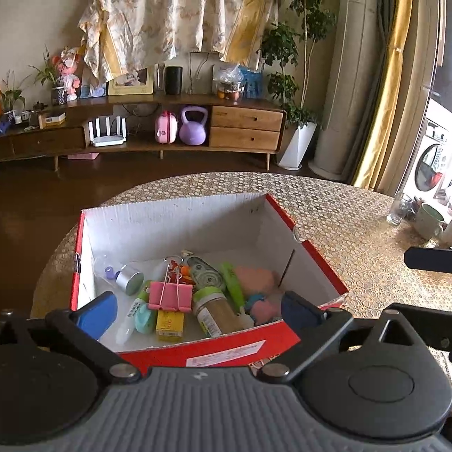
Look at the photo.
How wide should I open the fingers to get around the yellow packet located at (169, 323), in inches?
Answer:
Roughly 1.2 inches
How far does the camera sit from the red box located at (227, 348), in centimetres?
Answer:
Roughly 22.0 centimetres
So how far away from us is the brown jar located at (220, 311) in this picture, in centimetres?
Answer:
Roughly 29.5 centimetres
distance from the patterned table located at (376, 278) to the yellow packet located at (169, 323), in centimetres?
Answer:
Roughly 38.2 centimetres
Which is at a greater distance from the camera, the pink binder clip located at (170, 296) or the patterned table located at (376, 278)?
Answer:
The patterned table
